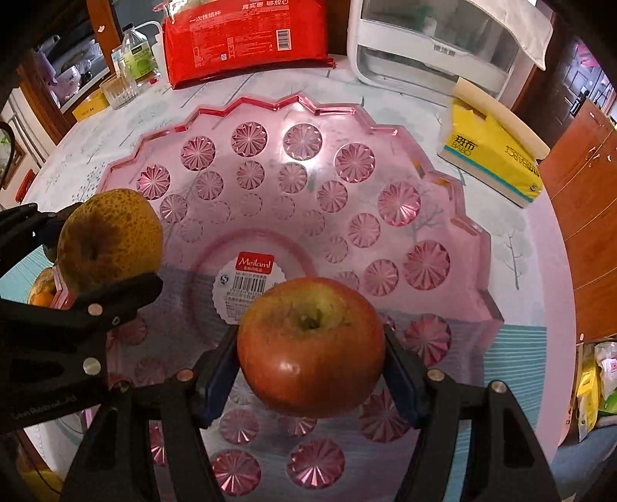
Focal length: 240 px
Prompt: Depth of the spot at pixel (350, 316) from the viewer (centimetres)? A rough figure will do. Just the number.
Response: 9

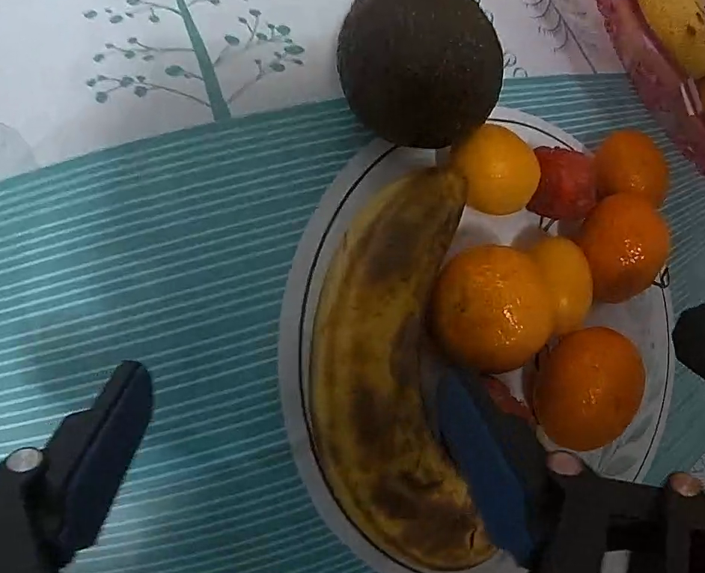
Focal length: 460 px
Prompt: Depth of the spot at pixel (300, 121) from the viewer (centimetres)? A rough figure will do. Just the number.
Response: 16

